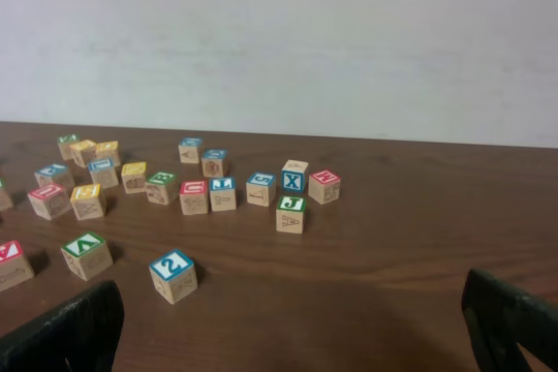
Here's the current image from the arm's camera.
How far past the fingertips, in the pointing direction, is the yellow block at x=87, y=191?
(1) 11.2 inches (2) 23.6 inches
1
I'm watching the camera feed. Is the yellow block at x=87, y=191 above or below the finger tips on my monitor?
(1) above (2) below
1
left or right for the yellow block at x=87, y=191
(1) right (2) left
2
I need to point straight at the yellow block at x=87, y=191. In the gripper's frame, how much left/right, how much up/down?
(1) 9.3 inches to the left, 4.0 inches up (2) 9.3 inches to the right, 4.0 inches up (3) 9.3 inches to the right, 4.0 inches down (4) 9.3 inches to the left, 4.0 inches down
4
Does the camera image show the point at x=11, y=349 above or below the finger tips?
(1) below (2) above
1
